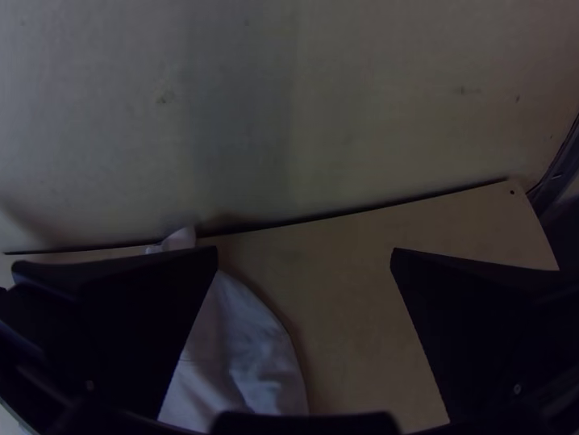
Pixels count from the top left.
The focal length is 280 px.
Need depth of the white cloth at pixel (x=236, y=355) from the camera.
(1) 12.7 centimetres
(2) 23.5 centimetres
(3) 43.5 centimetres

(2)

